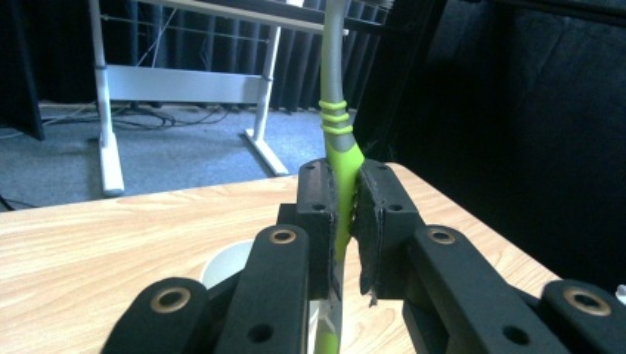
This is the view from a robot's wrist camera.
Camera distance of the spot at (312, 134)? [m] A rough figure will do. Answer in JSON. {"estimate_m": 2.08}
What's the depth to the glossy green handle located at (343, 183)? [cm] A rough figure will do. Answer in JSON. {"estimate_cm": 10}
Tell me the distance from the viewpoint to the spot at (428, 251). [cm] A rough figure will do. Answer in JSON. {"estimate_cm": 7}
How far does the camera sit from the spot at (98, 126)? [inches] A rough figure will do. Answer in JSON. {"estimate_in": 63}
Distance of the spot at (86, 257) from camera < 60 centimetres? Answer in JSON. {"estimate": true}
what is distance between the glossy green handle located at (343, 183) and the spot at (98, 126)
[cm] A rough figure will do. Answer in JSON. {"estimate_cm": 187}
